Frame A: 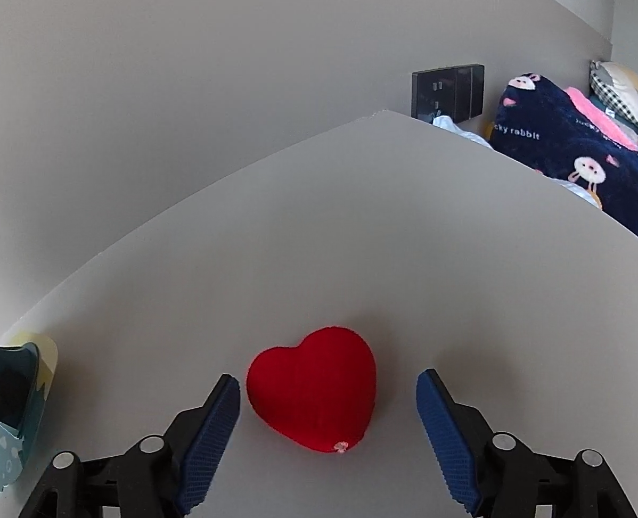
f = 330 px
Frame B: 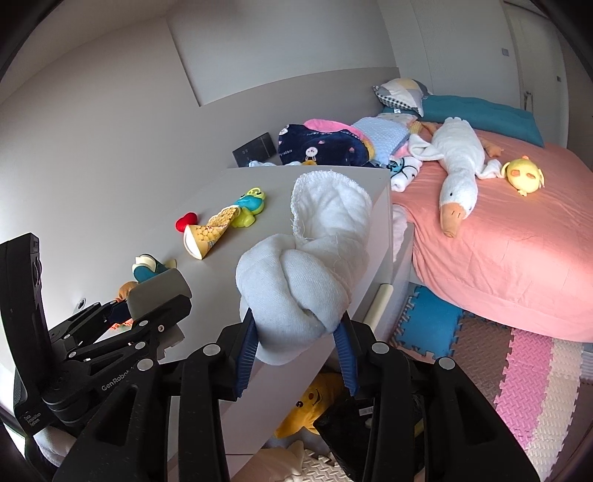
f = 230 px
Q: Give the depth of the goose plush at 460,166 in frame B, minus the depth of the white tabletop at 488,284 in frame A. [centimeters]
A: 49 cm
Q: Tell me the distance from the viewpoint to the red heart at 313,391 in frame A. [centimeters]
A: 10 cm
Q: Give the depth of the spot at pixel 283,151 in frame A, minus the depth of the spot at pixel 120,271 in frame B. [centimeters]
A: -11 cm
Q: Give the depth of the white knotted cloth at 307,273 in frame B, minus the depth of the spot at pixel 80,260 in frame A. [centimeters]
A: -10 cm
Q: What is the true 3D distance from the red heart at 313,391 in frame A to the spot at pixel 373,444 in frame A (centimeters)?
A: 3 cm
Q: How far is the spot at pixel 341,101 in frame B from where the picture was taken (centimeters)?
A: 106 cm
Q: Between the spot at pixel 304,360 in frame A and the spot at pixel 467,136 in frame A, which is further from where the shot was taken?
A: the spot at pixel 467,136 in frame A
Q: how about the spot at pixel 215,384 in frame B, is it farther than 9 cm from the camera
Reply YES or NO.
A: NO
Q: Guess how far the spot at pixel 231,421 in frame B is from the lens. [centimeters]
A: 17 cm
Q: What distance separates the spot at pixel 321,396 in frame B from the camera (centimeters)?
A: 69 cm
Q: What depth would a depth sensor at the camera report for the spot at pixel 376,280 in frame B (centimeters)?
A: 56 cm
